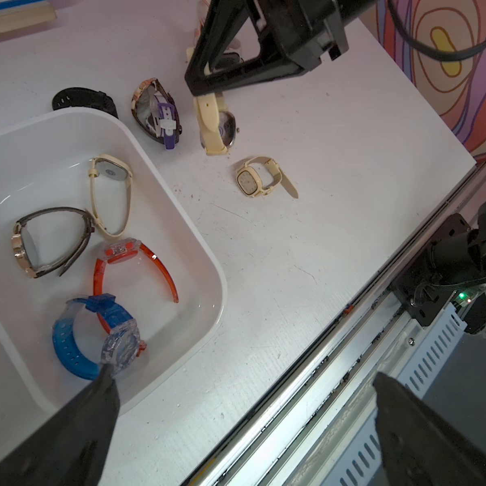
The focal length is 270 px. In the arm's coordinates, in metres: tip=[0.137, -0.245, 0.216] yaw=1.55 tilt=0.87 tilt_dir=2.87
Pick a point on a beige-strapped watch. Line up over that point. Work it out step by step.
Beige-strapped watch: pixel (247, 177)
Spot straight below the gripper: (186, 365)
Error right in the picture ≈ 0.063 m
Error up in the picture ≈ 0.208 m
Picture right, in the arm's axes = (cos(yaw), sin(yaw)) = (cos(1.55), sin(1.55)) = (0.021, 1.000)
Picture up, in the arm's axes = (-sin(yaw), cos(yaw)) = (-1.000, 0.021)
Move = error right × picture right + error up × picture up = 0.063 × (0.021, 1.000) + 0.208 × (-1.000, 0.021) = (-0.207, 0.067) m
Target = tip + move = (0.137, -0.245) + (-0.207, 0.067) = (-0.070, -0.178) m
Distance to move = √((-0.207)² + 0.067²) = 0.218 m
Lined up before moving (within 0.02 m)? 0.218 ≥ 0.02, so no
